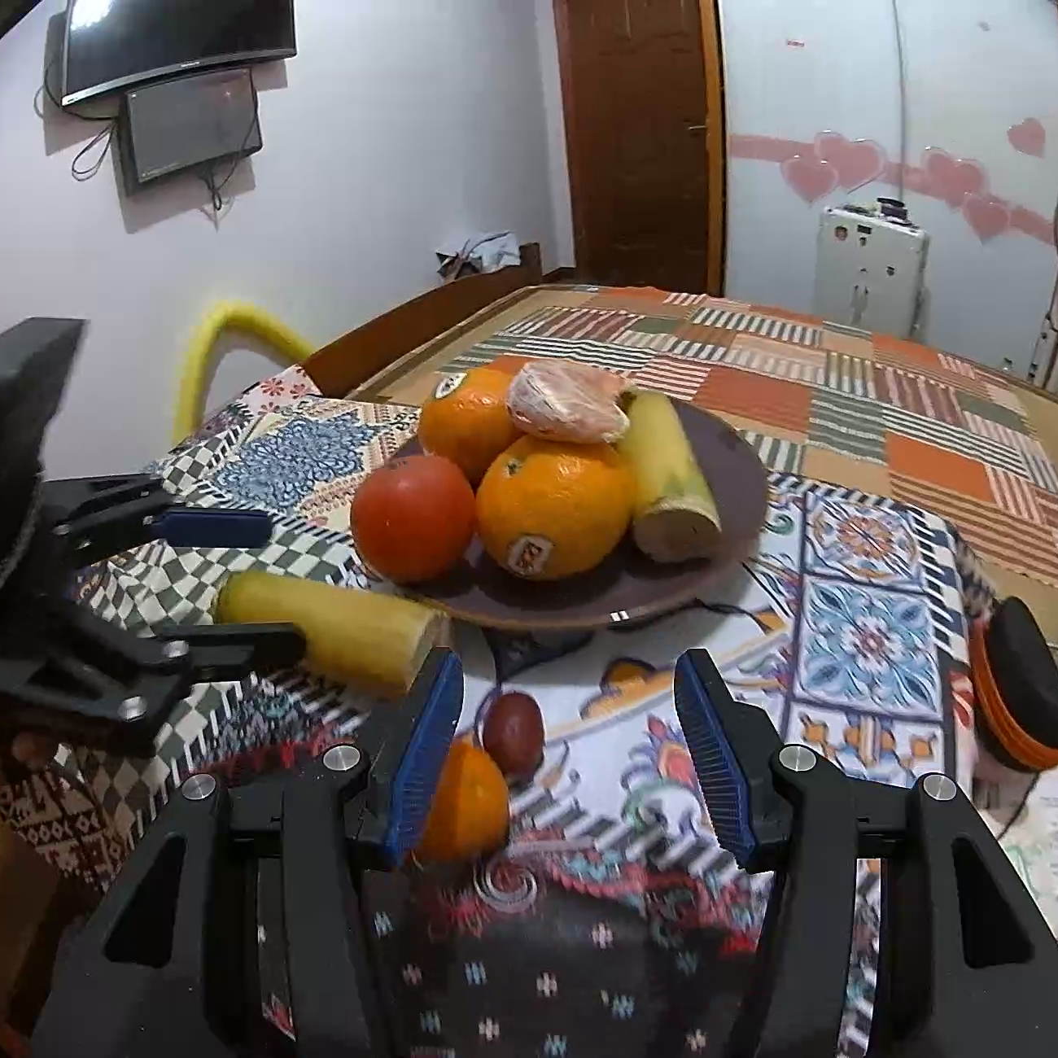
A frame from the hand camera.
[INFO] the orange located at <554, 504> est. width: 57mm.
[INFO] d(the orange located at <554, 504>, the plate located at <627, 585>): 46mm.
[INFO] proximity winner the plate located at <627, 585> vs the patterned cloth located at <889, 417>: The plate.
